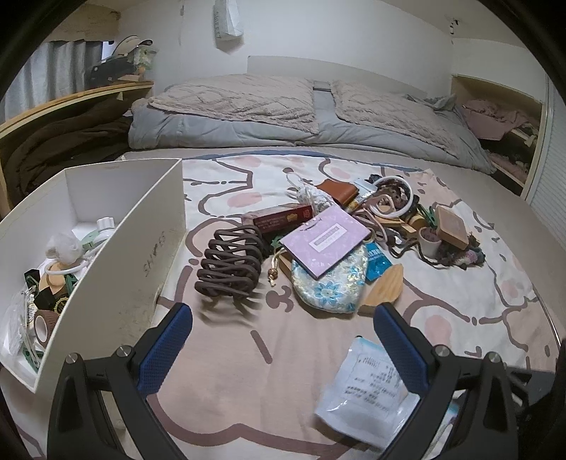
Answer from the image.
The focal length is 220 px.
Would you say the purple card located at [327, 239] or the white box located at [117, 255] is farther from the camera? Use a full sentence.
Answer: In terms of distance to the camera, between the purple card located at [327, 239] and the white box located at [117, 255] the larger belongs to the purple card.
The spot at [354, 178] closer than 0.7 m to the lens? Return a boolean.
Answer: True
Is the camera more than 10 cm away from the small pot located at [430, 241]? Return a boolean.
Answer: True
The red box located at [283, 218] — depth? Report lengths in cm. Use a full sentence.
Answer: The red box located at [283, 218] is at a depth of 28.2 cm.
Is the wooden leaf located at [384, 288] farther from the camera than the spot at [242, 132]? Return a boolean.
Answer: False
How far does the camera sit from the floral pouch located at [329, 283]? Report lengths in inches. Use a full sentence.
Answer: From the lens, the floral pouch located at [329, 283] is about 8.6 in away.
